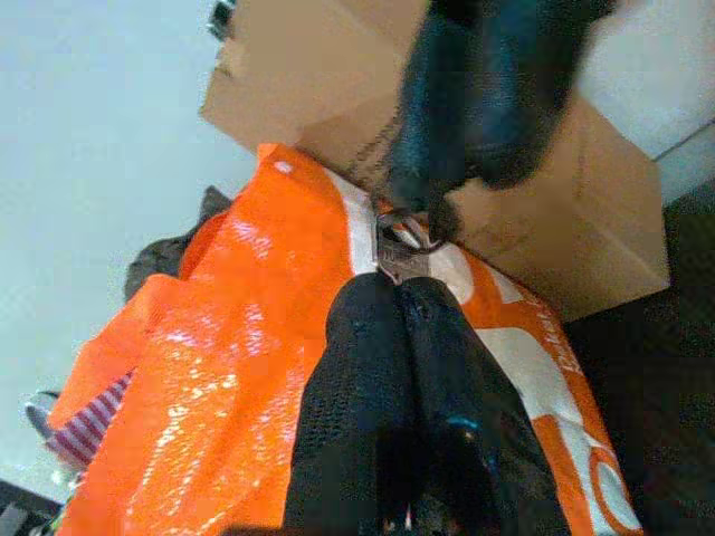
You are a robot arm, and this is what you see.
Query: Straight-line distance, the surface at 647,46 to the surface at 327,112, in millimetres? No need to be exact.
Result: 345 millimeters.
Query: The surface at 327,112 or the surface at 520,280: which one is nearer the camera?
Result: The surface at 327,112.
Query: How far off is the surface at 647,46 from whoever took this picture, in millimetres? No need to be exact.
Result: 458 millimeters.
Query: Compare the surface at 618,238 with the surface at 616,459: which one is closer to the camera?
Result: The surface at 616,459.
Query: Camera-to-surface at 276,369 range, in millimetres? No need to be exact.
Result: 238 millimeters.
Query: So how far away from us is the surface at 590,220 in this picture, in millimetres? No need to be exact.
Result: 380 millimeters.
